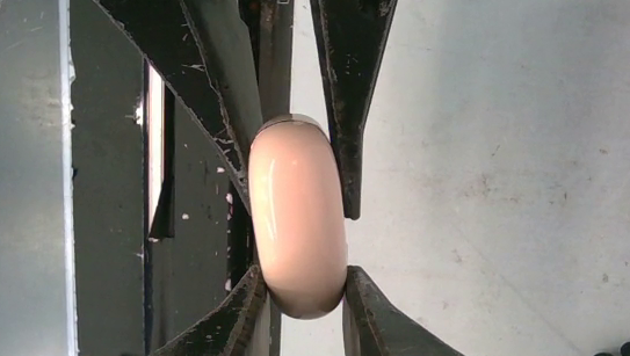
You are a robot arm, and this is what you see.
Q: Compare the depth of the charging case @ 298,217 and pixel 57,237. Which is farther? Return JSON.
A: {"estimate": "pixel 57,237"}
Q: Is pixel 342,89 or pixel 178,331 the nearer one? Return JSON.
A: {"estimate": "pixel 342,89"}
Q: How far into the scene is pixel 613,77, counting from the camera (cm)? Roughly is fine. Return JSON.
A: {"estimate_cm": 23}
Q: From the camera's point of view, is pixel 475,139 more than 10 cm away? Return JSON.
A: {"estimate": true}
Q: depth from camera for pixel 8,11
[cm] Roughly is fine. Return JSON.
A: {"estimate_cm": 34}
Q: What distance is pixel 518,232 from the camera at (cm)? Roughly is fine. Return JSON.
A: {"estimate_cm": 25}
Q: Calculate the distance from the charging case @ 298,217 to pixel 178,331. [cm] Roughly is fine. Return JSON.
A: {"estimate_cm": 23}
